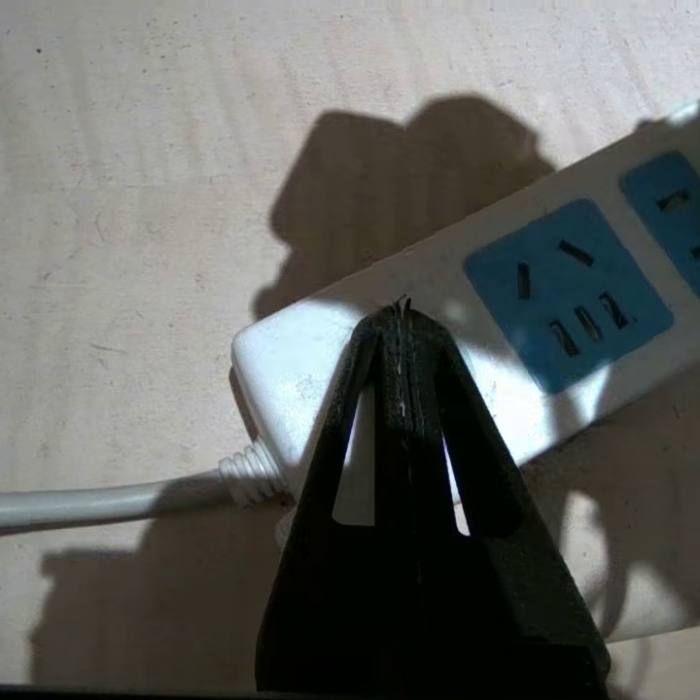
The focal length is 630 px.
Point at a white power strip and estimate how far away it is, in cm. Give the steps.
Pixel: (287, 351)
Endpoints: (523, 189), (630, 400)
Size in pixels = sqrt((630 - 523)^2 + (400 - 189)^2) = 237 px
Actual size ≈ 5.0 cm
Distance from the camera = focal length * actual size / size in pixels = 630 * 5.0 / 237 = 13.3 cm
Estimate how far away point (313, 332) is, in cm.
12.8
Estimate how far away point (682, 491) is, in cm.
16.1
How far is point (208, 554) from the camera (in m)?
0.146
